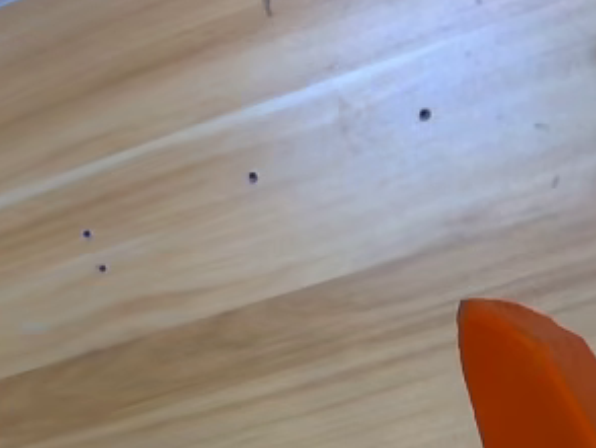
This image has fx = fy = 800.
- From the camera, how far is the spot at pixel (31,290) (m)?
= 0.320
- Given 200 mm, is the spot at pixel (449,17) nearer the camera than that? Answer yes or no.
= No
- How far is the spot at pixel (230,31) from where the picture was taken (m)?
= 0.290
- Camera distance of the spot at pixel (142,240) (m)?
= 0.316
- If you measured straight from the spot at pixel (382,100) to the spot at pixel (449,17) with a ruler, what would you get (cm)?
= 3.6
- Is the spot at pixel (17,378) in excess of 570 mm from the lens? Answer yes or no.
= No
